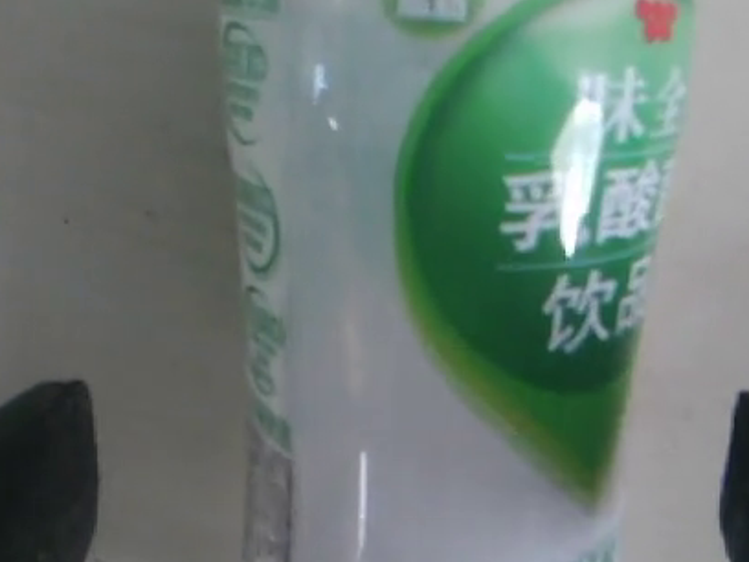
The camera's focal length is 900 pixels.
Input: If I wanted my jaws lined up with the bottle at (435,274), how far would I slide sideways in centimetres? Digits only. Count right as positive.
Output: +0.1
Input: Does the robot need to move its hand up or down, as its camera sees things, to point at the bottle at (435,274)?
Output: up
